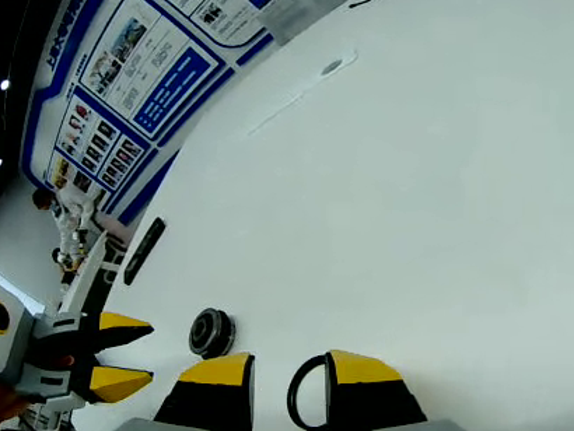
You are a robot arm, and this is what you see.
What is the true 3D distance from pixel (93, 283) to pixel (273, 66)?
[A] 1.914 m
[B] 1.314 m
[A]
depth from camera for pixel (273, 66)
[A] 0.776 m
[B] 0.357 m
[A]
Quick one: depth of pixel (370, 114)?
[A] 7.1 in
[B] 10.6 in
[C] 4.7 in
[B]
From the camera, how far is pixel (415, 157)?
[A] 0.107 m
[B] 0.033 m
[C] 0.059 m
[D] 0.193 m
[D]
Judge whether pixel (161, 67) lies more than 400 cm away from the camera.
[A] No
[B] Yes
[A]
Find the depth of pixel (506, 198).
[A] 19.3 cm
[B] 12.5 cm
[B]
